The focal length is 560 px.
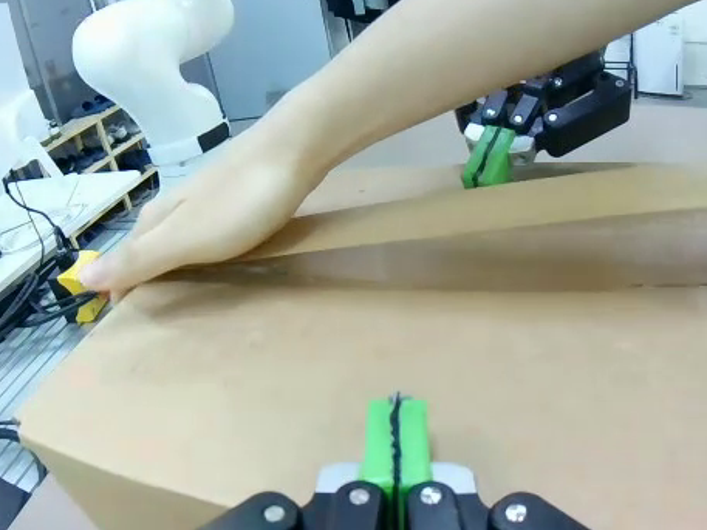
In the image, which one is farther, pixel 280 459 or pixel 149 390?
pixel 149 390

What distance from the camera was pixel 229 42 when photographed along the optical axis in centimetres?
371.5

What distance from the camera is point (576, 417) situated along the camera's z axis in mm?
160

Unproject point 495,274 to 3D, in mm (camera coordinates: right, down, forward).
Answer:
(62, 4, 234)

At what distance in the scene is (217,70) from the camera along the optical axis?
12.650 ft

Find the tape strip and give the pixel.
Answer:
(520, 209)

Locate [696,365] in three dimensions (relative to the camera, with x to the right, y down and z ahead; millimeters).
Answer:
(120, 35, 165)

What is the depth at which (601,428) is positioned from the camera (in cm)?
15.4

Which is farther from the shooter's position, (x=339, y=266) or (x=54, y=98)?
(x=54, y=98)

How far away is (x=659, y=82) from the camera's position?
10.435 feet

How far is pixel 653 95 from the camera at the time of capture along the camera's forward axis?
10.632 ft

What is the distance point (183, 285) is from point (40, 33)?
3.188m

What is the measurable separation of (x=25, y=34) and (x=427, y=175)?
311.9cm

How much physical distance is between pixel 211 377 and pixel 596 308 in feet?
0.505

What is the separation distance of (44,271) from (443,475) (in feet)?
2.812

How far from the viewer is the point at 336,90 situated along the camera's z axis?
0.226 m

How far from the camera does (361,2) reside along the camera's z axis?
3.451 m

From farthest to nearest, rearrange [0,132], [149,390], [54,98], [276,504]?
[54,98] → [0,132] → [149,390] → [276,504]
